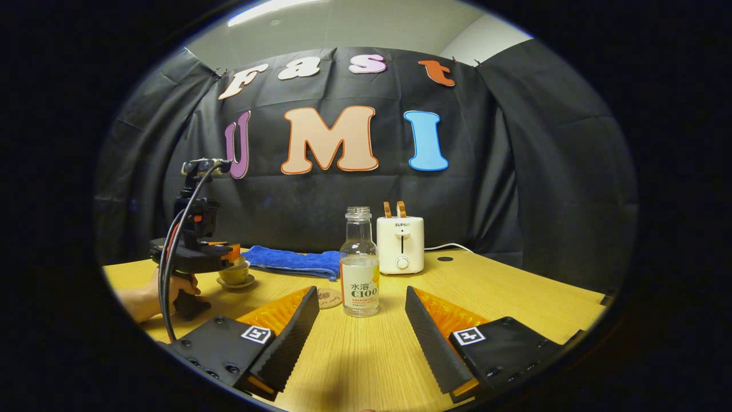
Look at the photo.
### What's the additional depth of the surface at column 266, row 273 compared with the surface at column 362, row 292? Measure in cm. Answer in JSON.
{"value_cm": 19.9}

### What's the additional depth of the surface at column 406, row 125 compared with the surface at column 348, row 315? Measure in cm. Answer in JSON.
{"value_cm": 38.4}

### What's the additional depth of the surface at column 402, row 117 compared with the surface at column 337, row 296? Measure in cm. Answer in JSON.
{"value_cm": 31.1}

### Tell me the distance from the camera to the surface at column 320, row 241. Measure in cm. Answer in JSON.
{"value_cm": 69.4}

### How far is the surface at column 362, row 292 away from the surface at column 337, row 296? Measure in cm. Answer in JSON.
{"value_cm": 11.9}

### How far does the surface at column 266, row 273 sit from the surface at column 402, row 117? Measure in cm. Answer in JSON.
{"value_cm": 80.3}

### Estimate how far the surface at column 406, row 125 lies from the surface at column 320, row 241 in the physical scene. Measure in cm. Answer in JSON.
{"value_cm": 63.0}

